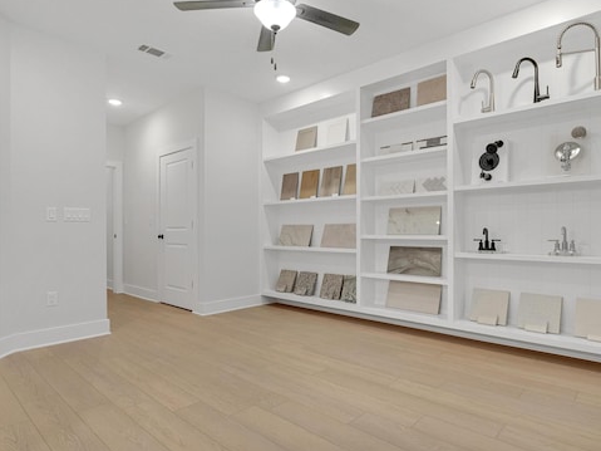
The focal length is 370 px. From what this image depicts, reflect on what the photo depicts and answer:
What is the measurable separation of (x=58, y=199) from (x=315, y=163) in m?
2.75

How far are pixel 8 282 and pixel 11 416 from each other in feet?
4.92

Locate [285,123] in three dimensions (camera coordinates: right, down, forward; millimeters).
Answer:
(-193, -1372, 5153)

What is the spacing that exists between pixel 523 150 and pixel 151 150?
185 inches

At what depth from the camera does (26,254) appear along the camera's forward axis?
10.6 ft

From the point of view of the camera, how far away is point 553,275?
9.51 ft

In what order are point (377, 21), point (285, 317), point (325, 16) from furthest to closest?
point (285, 317) → point (377, 21) → point (325, 16)

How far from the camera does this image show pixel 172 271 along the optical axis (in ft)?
16.5

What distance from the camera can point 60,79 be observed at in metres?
3.48

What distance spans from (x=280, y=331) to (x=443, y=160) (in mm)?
2309

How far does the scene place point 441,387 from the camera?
2.22m

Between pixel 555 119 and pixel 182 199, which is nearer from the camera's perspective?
pixel 555 119

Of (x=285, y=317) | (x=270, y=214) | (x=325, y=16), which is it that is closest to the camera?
(x=325, y=16)

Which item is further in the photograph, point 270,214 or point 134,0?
point 270,214

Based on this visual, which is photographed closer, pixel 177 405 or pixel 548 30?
pixel 177 405

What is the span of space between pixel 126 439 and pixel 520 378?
2320 mm

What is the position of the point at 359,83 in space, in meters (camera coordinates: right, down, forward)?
(0.64, -1.50, 4.01)

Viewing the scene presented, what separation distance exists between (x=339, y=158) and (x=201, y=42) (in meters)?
1.92

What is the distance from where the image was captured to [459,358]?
277cm

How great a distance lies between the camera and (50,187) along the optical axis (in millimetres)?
3385

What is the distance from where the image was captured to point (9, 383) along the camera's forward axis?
2432 mm

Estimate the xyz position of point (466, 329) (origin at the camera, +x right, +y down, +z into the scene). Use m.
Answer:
(1.44, 0.91, 3.15)

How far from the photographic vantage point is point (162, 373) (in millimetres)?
2545
